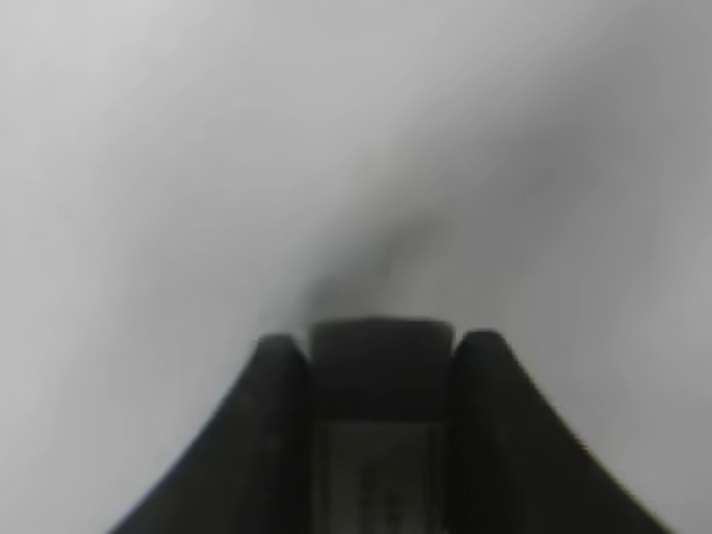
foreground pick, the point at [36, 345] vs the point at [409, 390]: The point at [409, 390].
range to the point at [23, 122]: 5 inches.
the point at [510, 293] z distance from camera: 6 inches.
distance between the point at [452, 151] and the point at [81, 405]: 3 inches.
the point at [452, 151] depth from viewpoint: 5 inches.
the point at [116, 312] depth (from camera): 6 inches.
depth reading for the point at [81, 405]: 6 inches.
